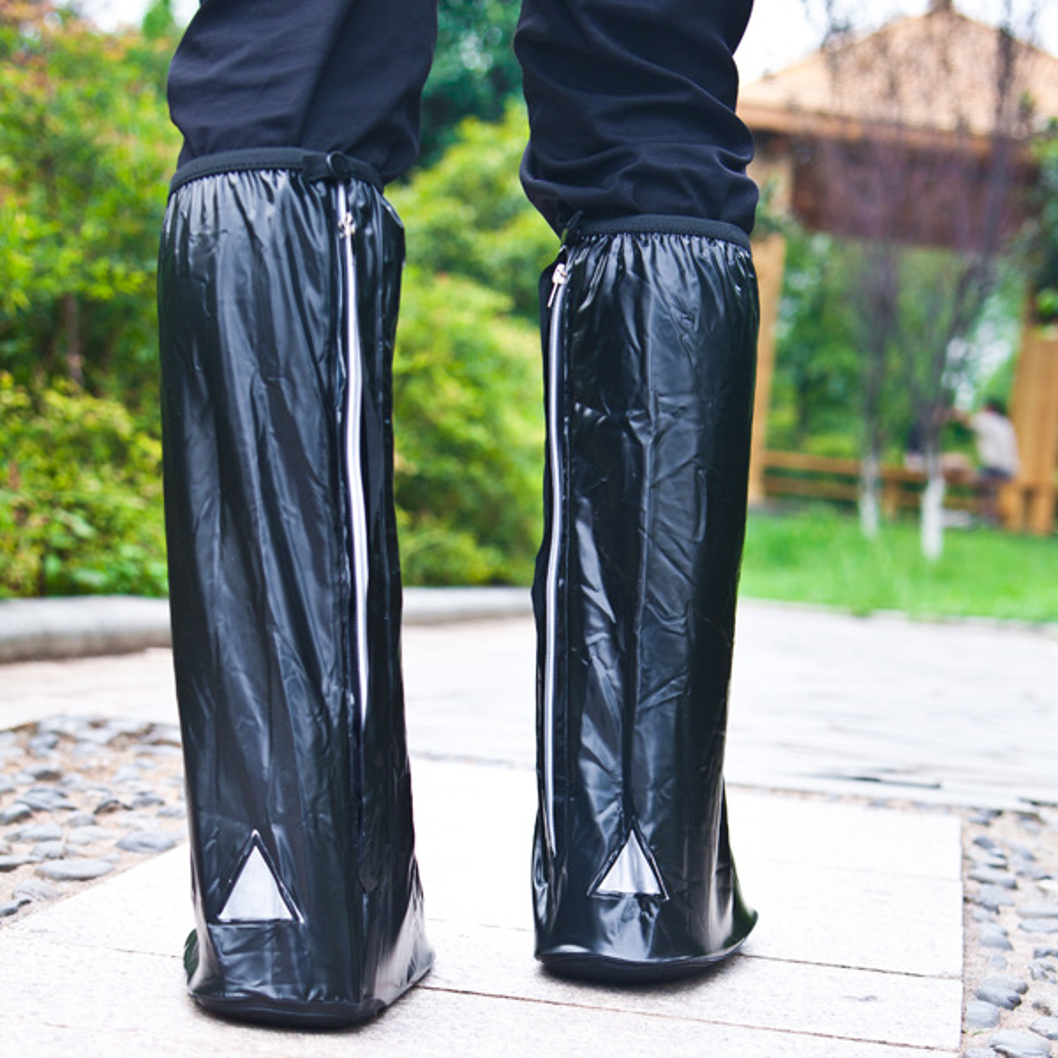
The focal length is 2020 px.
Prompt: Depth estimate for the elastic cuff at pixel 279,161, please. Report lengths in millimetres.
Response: 1032 millimetres

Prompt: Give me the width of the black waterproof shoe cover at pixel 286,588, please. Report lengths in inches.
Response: 4.5 inches

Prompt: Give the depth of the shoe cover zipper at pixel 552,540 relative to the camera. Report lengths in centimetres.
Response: 109.1 centimetres

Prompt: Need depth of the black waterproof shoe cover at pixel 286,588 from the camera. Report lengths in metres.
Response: 1.031 metres

